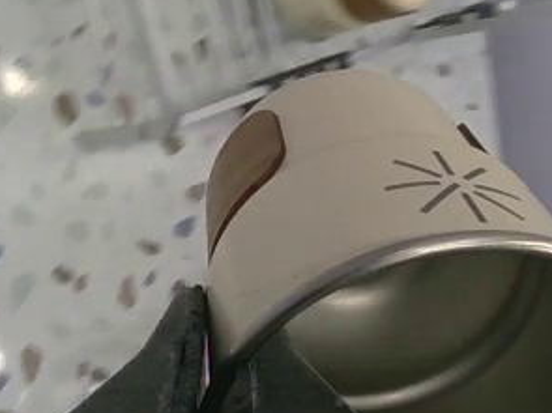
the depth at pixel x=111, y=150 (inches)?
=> Around 17.6 in.
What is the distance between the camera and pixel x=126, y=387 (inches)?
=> Roughly 3.7 in from the viewpoint.
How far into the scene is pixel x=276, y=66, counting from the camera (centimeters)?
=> 54.4 cm from the camera.
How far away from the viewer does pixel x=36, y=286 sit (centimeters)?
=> About 41.6 cm from the camera.
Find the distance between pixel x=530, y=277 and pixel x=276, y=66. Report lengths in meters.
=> I'd say 0.408 m.
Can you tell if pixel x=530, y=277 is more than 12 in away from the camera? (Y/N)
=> N
